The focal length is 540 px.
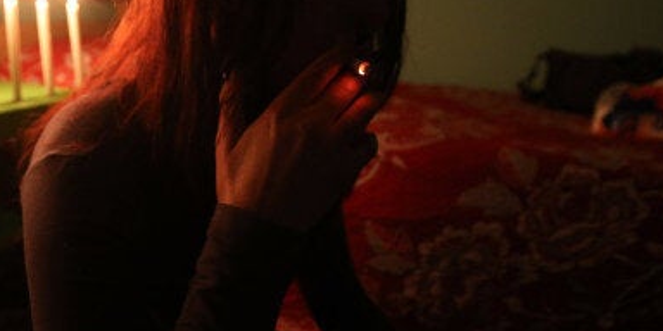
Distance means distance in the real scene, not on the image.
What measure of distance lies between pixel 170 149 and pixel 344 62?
0.20 m

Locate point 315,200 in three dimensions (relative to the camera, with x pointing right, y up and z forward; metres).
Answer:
(-0.02, -0.03, 0.47)

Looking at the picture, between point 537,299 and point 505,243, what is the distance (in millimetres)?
143

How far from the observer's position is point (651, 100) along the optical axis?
1.75 metres

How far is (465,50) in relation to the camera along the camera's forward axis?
2.58 m

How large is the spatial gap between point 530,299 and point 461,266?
0.16 meters

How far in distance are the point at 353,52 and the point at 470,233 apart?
0.86 m

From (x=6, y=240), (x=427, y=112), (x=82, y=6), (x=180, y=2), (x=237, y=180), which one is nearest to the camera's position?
(x=237, y=180)

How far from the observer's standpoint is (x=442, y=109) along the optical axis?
1796 mm

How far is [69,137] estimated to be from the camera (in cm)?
50

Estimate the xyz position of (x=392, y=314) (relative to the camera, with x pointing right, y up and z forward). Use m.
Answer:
(0.15, -0.38, 1.40)

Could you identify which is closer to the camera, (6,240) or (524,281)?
(6,240)

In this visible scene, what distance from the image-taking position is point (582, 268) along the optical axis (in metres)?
1.27

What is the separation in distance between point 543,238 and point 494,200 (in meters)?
0.13

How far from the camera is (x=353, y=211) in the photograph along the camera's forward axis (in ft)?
4.54

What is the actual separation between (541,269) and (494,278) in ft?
0.33

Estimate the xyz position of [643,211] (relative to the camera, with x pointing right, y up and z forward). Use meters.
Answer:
(0.65, -0.10, 1.23)

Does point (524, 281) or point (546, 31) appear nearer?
point (524, 281)

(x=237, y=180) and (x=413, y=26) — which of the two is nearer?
(x=237, y=180)

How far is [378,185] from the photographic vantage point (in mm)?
1374

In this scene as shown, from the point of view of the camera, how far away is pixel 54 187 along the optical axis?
0.48 m

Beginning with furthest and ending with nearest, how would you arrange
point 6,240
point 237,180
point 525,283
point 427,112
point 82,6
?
point 82,6 > point 427,112 > point 525,283 > point 6,240 > point 237,180

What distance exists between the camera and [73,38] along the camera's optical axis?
3.56ft
